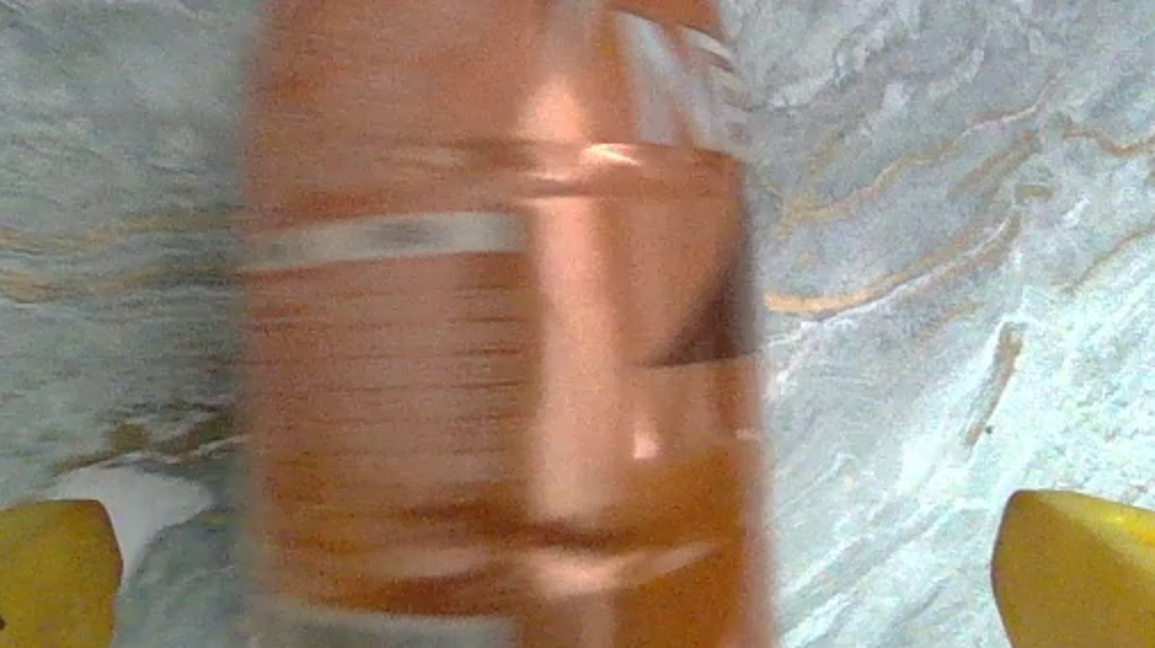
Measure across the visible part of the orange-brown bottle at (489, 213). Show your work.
Real size ~ 5.3 cm
Edge pixels: (246, 221), (743, 205)
Size in pixels = sqrt((743 - 246)**2 + (221 - 205)**2) = 497 px
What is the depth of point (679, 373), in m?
0.088
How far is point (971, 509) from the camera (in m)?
0.163
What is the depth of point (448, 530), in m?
0.080
